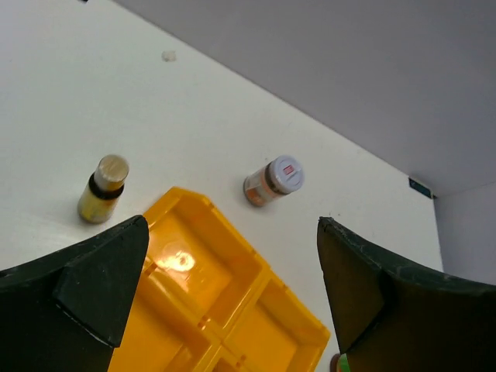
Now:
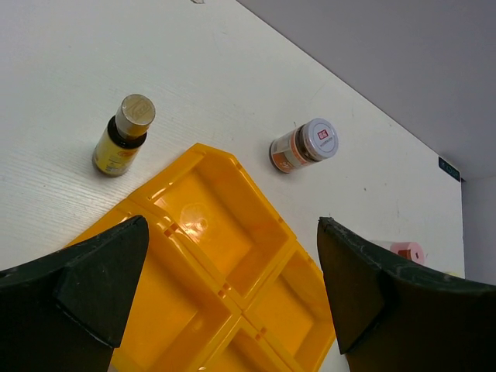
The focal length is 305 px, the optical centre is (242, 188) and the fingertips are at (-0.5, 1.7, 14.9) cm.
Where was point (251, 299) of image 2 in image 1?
[230, 328]
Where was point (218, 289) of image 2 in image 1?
[197, 321]
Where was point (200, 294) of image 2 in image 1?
[181, 328]
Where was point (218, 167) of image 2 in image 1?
[194, 207]
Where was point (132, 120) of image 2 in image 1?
[109, 177]
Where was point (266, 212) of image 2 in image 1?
[240, 246]
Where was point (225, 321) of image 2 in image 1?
[205, 351]
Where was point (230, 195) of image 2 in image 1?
[207, 232]
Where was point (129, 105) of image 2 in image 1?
[105, 165]
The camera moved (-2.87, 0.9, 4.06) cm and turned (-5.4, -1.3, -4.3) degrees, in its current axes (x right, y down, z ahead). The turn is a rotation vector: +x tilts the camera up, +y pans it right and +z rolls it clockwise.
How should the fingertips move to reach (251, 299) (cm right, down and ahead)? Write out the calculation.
Same point in image 1: (230, 328)
Lens distortion: small
Corrected for the turn = (230, 328) rotated by (5.4, 1.3, 4.3) degrees = (228, 293)
Parallax in x = 228 - 251 = -23 px
Pixels from centre = 228 - 242 = -14 px
Depth = (focal length · move right - pixels from centre · move ahead) / parallax = (305 · (-2.87) - (-14) · 4.06) / (-23) = (-875.35 - (-56.84)) / (-23) = -818.51 / (-23) = 35.6 cm
Right of the camera = (x - centre x) · depth / focal length = (251 - 242) · 35.6 / 305 = 1.1 cm
Down from the camera = (y - centre y) · depth / focal length = (299 - 188) · 35.6 / 305 = 13.0 cm
Offset = (right, down, depth) - fingertips = (1.1, 13.0, 35.6) - (-0.5, 1.7, 14.9) = (1.6, 11.3, 20.7) cm
Would closing now pinch that exact spot? no
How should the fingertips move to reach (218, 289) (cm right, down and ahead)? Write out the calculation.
Same point in image 1: (197, 321)
Lens distortion: small
Corrected for the turn = (197, 321) rotated by (5.4, 1.3, 4.3) degrees = (197, 284)
Parallax in x = 197 - 218 = -21 px
Pixels from centre = 197 - 242 = -45 px
Depth = (focal length · move right - pixels from centre · move ahead) / parallax = (305 · (-2.87) - (-45) · 4.06) / (-21) = (-875.35 - (-182.7)) / (-21) = -692.65 / (-21) = 33.0 cm
Right of the camera = (x - centre x) · depth / focal length = (218 - 242) · 33.0 / 305 = -2.6 cm
Down from the camera = (y - centre y) · depth / focal length = (289 - 188) · 33.0 / 305 = 10.9 cm
Offset = (right, down, depth) - fingertips = (-2.6, 10.9, 33.0) - (-0.5, 1.7, 14.9) = (-2.1, 9.2, 18.1) cm
Would closing now pinch that exact spot? no
